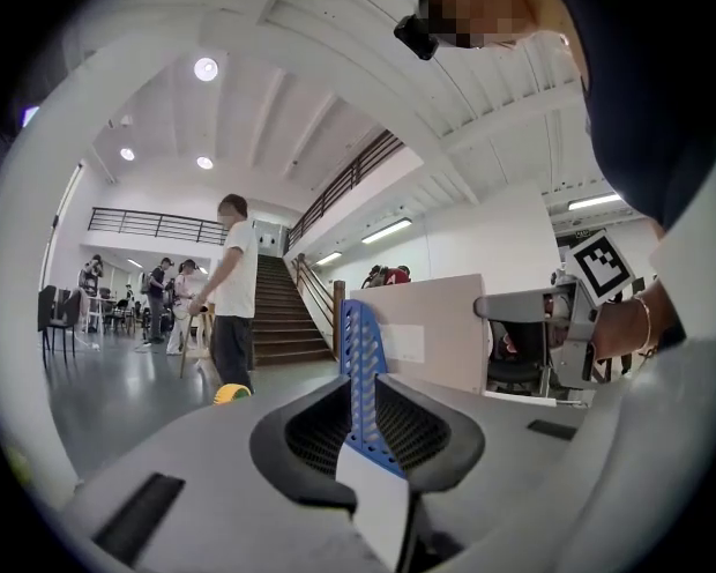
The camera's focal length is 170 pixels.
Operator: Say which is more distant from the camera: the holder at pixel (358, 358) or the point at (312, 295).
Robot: The point at (312, 295).
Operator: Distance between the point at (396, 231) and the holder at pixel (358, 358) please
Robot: 374.2 cm.
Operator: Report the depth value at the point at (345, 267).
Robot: 516.0 cm.
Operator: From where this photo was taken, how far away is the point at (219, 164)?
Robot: 483.8 cm.
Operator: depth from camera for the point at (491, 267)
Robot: 215.1 cm.
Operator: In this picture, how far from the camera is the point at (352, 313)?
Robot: 32.7 cm.
